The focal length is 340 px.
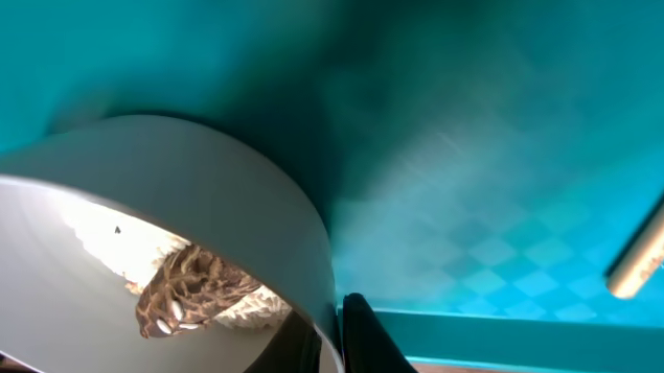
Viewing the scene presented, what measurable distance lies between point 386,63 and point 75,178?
7.0cm

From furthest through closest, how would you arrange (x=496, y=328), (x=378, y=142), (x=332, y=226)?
(x=496, y=328) → (x=332, y=226) → (x=378, y=142)

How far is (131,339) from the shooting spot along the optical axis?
13.9 centimetres

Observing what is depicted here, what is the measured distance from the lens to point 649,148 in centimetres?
8.3

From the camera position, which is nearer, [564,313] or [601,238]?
[601,238]

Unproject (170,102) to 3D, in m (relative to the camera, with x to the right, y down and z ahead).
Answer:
(-0.046, -0.024, 0.097)

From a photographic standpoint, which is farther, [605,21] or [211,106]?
[211,106]

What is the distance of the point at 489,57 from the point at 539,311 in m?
0.106

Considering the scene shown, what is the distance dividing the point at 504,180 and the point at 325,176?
5.2cm

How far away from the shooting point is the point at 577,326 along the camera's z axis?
133mm

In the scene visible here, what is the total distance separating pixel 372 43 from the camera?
78mm

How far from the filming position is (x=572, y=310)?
12.8 cm

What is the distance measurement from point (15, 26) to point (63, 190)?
0.061 meters

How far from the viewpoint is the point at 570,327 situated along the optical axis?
13.4 centimetres

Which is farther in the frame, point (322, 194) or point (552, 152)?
point (322, 194)

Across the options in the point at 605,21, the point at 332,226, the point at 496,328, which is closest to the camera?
the point at 605,21

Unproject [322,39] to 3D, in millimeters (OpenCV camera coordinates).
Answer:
(-2, -34, 79)

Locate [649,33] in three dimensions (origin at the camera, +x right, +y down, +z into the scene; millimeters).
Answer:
(65, -31, 69)

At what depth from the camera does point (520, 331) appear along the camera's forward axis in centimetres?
13.7

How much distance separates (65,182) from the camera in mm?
64

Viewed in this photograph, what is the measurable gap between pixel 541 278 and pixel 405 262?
48mm

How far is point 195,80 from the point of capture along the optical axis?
9.2 cm

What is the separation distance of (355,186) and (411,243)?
3.1 centimetres
